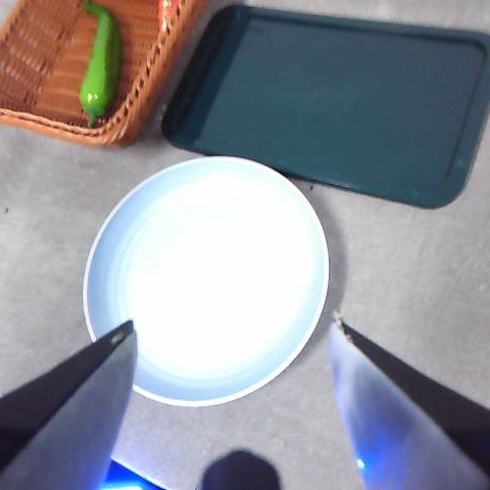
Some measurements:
The pepper located at (104, 66) is placed, relative to the plate located at (210, 255), to the left in this shot.
The vertical direction in the picture that takes the pepper located at (104, 66) to the plate located at (210, 255) is down.
